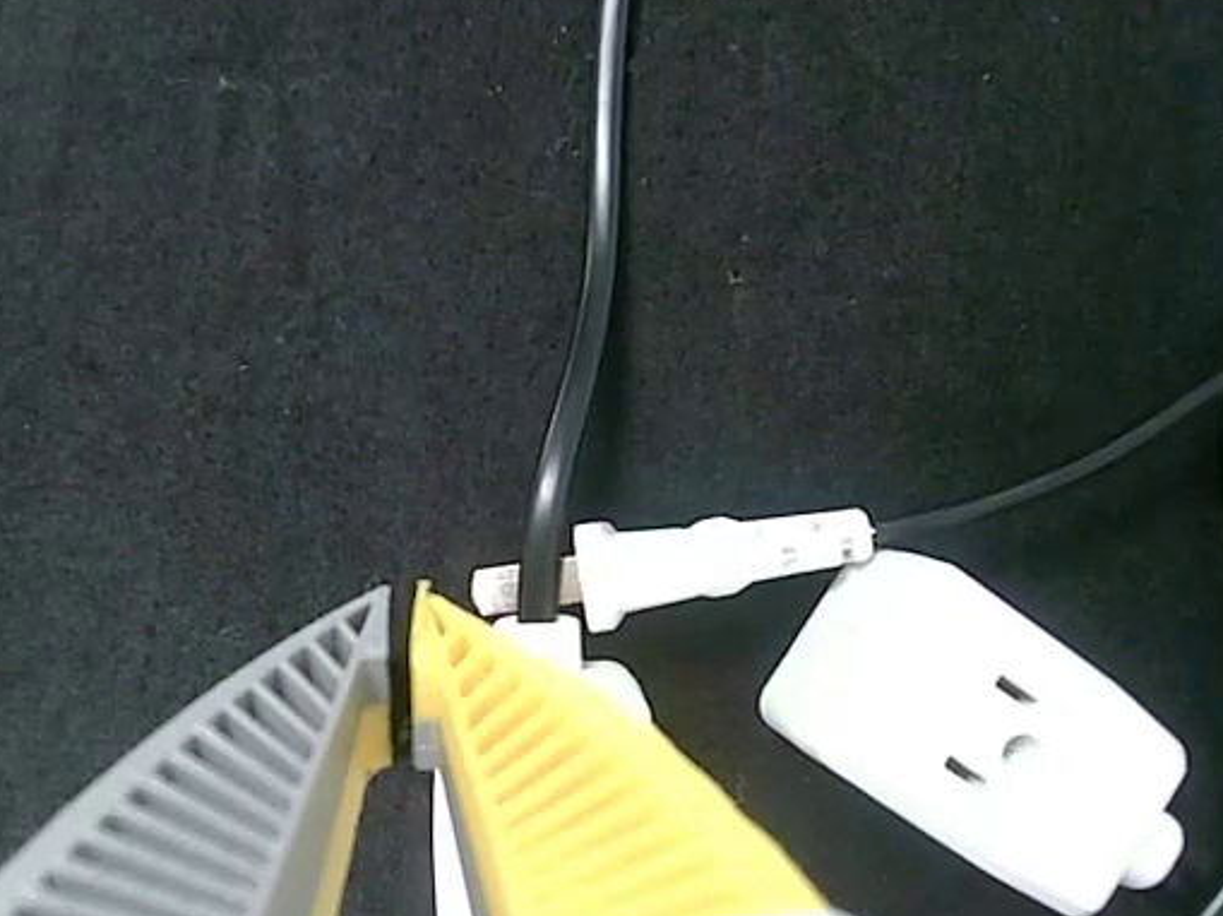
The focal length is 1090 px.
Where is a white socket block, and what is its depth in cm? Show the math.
Position in the image: (919, 683)
Opposite edges: (814, 615), (1176, 857)
Apparent size = √((1176 - 814)² + (857 - 615)²) = 435 px
Real size ≈ 5.7 cm
Distance from the camera = focal length · real size / apparent size = 1090 · 5.7 / 435 = 14.3 cm
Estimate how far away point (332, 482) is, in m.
0.16
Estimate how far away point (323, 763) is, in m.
0.10
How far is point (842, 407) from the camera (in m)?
0.16
